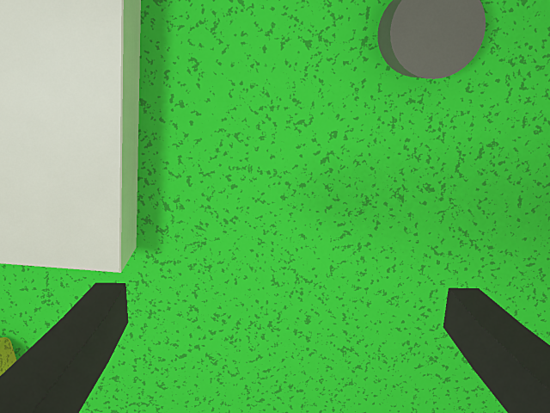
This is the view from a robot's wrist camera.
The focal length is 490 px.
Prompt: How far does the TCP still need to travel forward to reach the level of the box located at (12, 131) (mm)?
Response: 117

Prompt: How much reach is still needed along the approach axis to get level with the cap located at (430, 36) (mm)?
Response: 133

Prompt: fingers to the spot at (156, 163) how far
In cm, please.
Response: 17.3

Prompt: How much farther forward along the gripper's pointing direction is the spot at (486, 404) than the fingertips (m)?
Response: 0.162

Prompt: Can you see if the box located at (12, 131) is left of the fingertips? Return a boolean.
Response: true

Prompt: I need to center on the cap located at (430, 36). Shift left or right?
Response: right

